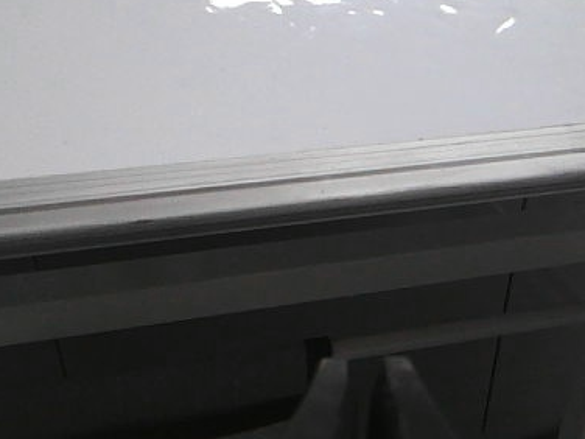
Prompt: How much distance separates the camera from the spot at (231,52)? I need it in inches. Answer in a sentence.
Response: In this image, the depth of the spot at (231,52) is roughly 9 in.

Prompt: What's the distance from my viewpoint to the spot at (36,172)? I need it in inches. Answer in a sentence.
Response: Relative to the camera, the spot at (36,172) sits at a depth of 9 in.

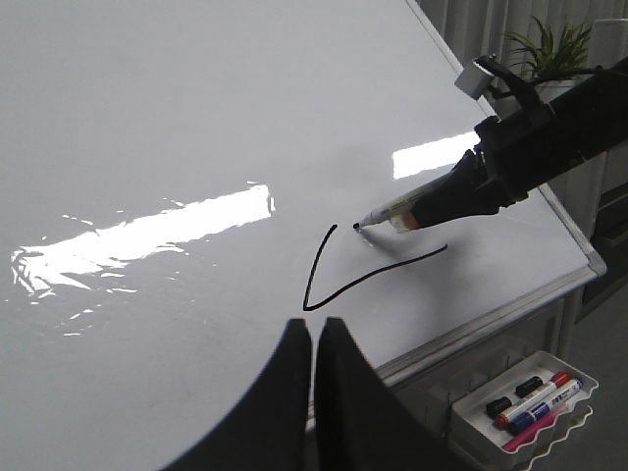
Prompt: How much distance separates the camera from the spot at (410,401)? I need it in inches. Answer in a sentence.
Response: In this image, the depth of the spot at (410,401) is roughly 21 in.

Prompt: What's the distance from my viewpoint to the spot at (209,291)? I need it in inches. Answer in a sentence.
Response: Relative to the camera, the spot at (209,291) sits at a depth of 15 in.

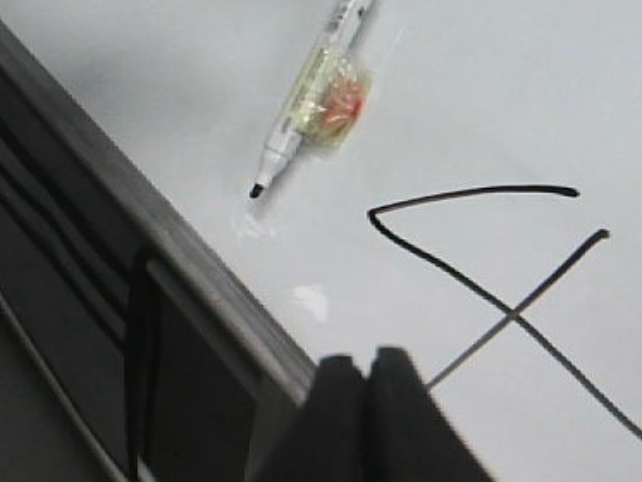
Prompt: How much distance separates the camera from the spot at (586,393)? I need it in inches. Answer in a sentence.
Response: In this image, the depth of the spot at (586,393) is roughly 13 in.

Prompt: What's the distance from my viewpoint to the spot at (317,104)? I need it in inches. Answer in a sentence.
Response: Relative to the camera, the spot at (317,104) sits at a depth of 16 in.

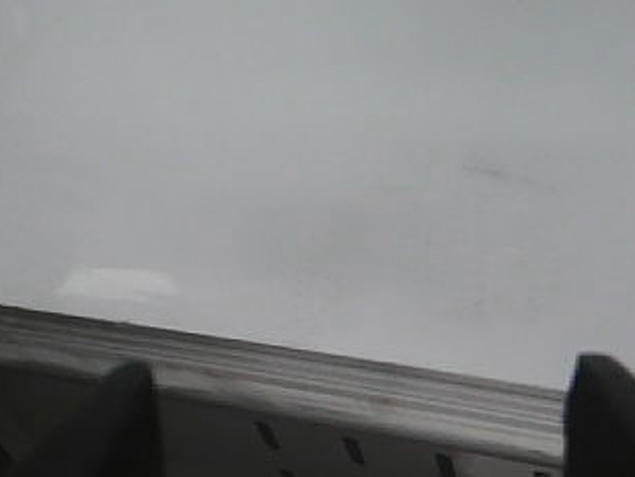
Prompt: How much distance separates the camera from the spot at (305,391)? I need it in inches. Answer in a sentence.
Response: In this image, the depth of the spot at (305,391) is roughly 12 in.

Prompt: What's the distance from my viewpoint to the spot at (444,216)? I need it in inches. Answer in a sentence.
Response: Relative to the camera, the spot at (444,216) sits at a depth of 11 in.

